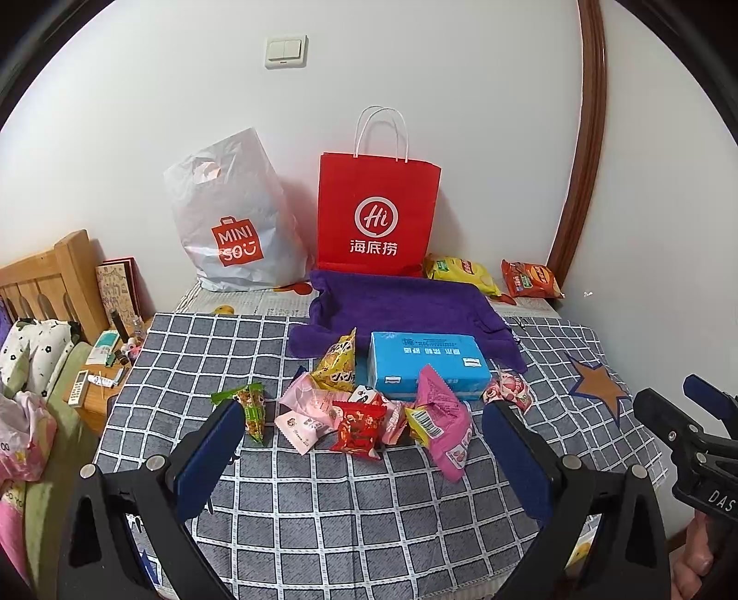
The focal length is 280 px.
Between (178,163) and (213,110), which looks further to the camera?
(213,110)

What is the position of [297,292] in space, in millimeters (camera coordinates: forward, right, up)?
(576, -139, 59)

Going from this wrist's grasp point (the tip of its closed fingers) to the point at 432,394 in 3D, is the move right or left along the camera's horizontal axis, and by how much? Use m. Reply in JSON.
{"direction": "right", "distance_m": 0.076}

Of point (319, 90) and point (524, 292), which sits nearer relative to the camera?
point (319, 90)

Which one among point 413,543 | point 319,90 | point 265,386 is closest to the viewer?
point 413,543

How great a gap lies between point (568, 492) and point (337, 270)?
576 mm

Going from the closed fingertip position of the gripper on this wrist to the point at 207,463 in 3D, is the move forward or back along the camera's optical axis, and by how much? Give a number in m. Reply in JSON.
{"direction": "back", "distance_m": 0.059}

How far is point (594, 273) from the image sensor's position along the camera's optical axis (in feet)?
1.94

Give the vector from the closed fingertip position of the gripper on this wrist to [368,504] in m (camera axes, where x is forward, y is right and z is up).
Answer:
(0.119, 0.005, -0.155)

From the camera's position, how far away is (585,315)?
0.64 meters

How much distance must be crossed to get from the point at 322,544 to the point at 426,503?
0.387ft

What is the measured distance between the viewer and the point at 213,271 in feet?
1.70

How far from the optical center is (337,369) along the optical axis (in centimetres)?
34.2

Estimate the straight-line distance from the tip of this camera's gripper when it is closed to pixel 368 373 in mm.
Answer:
265

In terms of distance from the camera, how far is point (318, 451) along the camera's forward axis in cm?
29.6

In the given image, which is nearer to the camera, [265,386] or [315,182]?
[265,386]

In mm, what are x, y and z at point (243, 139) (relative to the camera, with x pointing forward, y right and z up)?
(363, -198, 297)

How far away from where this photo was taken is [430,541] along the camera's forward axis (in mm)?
216

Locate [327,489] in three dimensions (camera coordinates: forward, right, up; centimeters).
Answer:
(25.5, -3.9, -17.4)

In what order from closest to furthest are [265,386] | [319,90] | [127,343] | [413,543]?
[413,543] < [265,386] < [319,90] < [127,343]

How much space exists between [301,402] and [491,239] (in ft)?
2.15

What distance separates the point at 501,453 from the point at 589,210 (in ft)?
2.82

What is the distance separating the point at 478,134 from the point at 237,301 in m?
0.67

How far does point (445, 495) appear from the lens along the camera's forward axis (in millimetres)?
257

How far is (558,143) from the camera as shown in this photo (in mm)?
531

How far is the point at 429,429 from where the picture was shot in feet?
0.90

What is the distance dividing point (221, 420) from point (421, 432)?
0.23m
